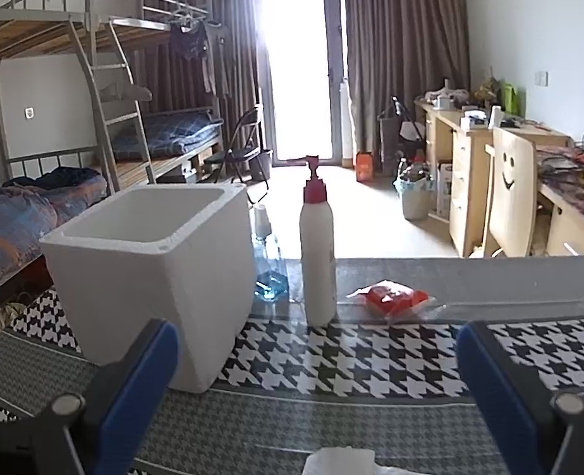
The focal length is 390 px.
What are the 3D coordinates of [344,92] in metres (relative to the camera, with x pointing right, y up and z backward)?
(0.523, 1.476, -3.747)

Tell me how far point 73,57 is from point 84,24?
1433 millimetres

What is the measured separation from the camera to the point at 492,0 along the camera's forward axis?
91.02 inches

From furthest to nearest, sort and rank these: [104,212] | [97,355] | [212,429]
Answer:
1. [104,212]
2. [97,355]
3. [212,429]

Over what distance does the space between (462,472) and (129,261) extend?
322mm

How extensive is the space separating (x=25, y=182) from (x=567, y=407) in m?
2.610

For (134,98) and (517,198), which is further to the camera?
(134,98)

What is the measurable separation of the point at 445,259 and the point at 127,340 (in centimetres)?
46.0

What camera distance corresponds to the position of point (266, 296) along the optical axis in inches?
20.21

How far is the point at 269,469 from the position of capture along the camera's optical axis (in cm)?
27.7

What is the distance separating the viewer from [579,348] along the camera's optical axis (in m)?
0.342

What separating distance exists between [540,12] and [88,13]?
2548 mm

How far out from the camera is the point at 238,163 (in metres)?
3.334

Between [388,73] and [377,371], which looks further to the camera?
[388,73]

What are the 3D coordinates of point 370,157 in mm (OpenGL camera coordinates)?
(717, 726, -3446)

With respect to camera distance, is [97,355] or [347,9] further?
[347,9]

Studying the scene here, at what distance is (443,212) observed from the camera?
252.2cm

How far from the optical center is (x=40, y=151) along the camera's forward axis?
2.524 metres

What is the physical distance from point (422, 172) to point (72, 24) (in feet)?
7.866

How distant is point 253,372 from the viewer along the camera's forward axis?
0.390m

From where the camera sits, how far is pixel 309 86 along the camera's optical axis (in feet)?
12.450

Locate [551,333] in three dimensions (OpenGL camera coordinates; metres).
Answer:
(0.305, -0.118, -0.376)

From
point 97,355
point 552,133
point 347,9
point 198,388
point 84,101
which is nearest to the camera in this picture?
point 198,388
